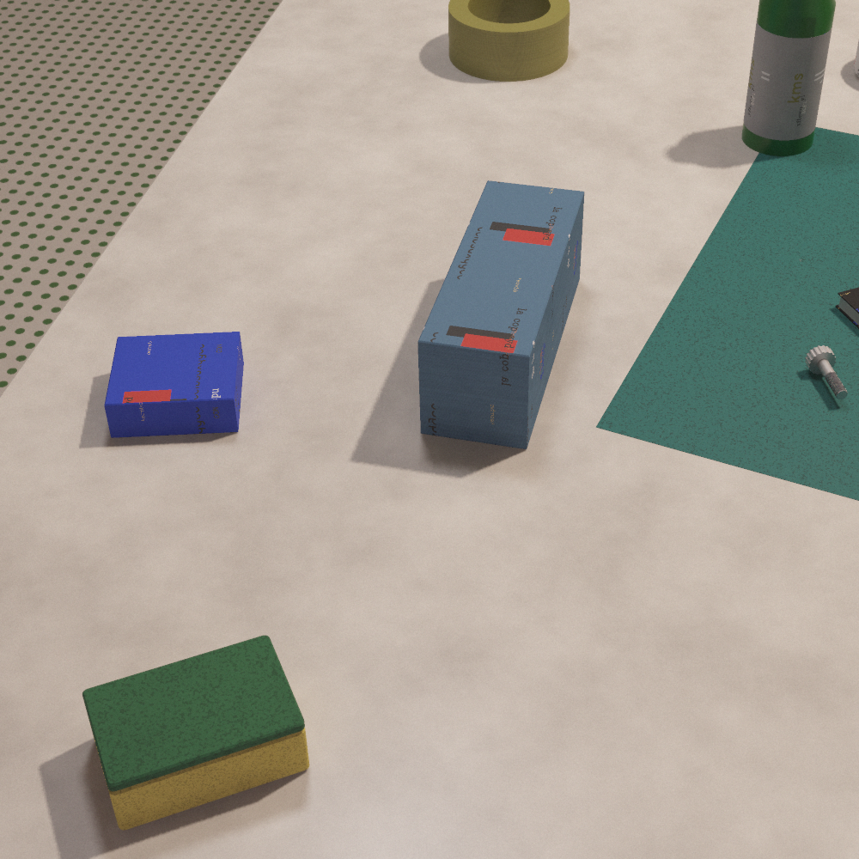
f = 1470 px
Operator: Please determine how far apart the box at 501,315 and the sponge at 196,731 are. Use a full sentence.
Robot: The vector from the box at 501,315 to the sponge at 196,731 has a length of 34.0 centimeters.
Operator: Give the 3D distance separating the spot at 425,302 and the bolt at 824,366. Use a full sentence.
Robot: From the spot at 425,302 to the bolt at 824,366 it is 28.7 centimeters.
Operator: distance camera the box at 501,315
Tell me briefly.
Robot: The box at 501,315 is at a depth of 93.1 centimeters.
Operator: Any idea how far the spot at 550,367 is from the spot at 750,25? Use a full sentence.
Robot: A string stretched from the spot at 550,367 to the spot at 750,25 would measure 58.5 centimeters.
